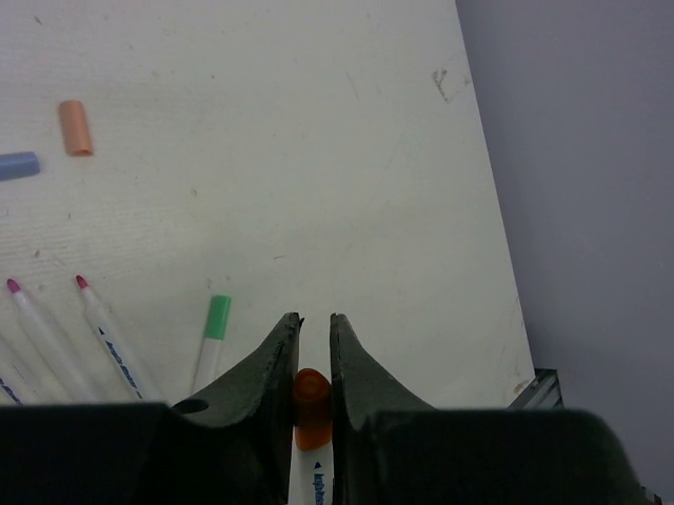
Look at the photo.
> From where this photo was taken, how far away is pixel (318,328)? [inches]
It's about 13.8 in away.
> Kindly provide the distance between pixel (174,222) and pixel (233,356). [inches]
I'd say 4.1 in.
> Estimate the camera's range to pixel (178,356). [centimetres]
Roughly 26.9 cm from the viewpoint.
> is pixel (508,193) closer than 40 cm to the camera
no
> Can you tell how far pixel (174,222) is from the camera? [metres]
Pixel (174,222) sits about 0.278 m away.
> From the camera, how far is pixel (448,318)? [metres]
Its depth is about 0.481 m.
